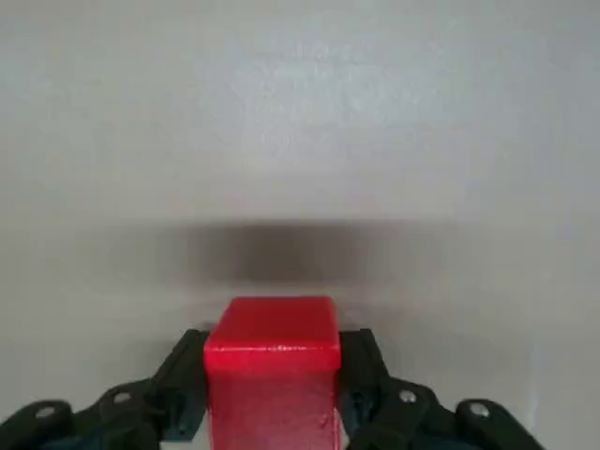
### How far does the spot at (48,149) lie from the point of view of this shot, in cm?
About 16.3 cm.

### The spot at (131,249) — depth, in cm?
About 16.8 cm.

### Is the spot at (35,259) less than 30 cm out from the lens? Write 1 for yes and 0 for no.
1

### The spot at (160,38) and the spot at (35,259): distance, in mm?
About 117 mm.

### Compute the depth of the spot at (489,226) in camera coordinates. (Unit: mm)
About 165 mm.

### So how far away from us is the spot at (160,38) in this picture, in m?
About 0.155 m.

